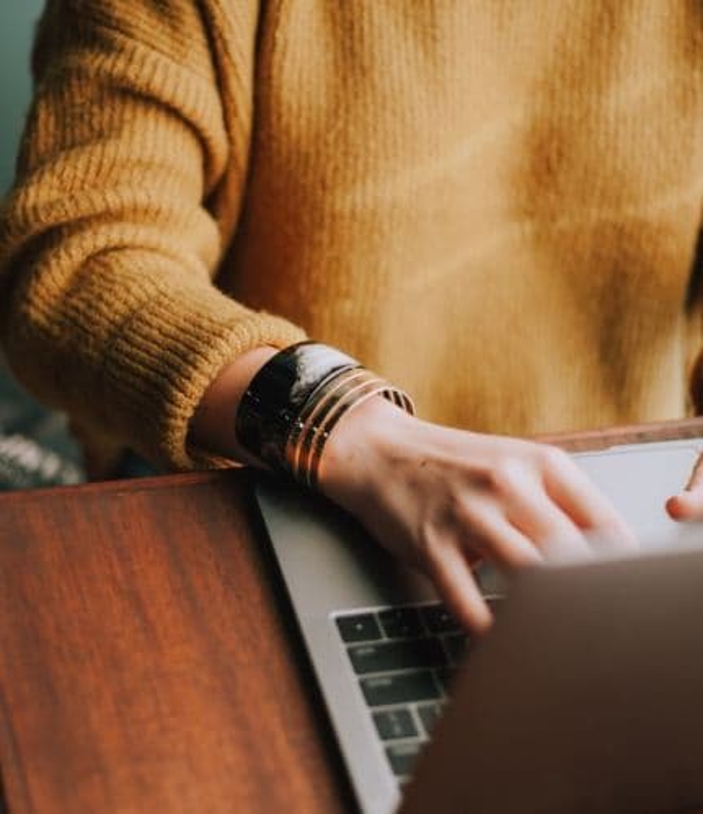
Give the depth of the gold bangle bracelet @ column 333, row 415 relative to the camera. (in millimeters) 814 millimetres.
What is the depth value of the laptop keyboard @ column 403, row 671 in millimeters? 721 millimetres.
Is it more than 1600 millimetres from the camera to point column 310, row 367? (yes/no) No.
What's the z-distance of the keyboard key @ column 397, row 656 from the camera in millimeters? 726 millimetres.
How far does point column 442, row 59 lie from the point of view of this shot in millimeters? 1010 millimetres.
How far do you reckon the keyboard key @ column 397, row 656 is from the laptop keyboard @ column 403, row 671 in millimeters? 8 millimetres.
Find the distance between the gold bangle bracelet @ column 333, row 415 and point column 323, row 230. (in millimeters) 240 millimetres.
Point column 323, row 230 — depth in millimeters? 1029 millimetres.
